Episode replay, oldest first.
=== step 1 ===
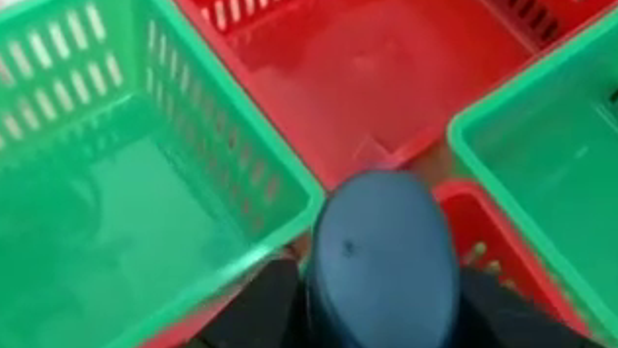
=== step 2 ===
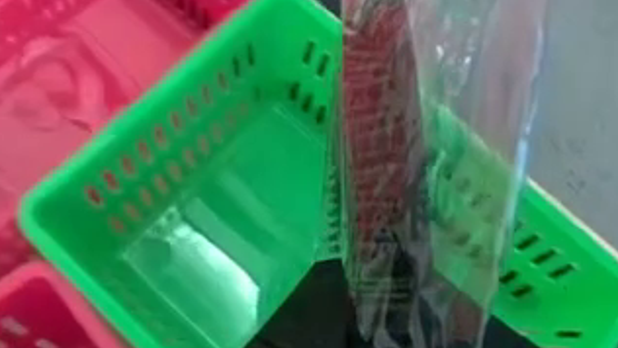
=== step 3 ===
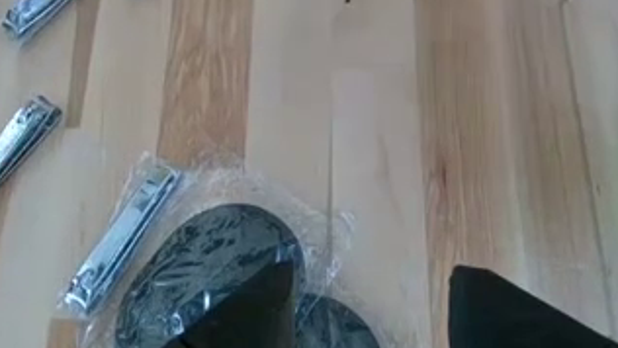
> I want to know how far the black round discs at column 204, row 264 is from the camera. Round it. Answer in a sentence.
From the viewpoint of this photo, the black round discs at column 204, row 264 are 29 centimeters away.
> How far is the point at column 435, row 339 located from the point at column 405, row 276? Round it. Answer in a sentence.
The point at column 435, row 339 and the point at column 405, row 276 sit about 3 centimeters from each other.
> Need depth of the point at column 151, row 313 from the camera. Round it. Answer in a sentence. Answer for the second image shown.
The range from the camera to the point at column 151, row 313 is 22 centimeters.
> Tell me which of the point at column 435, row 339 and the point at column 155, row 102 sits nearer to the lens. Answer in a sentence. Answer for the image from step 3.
Of the point at column 435, row 339 and the point at column 155, row 102, the one in front from the camera's view is the point at column 435, row 339.
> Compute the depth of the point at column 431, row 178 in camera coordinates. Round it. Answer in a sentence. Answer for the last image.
The distance between the lens and the point at column 431, row 178 is 31 centimeters.
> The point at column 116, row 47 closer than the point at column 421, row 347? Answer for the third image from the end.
no
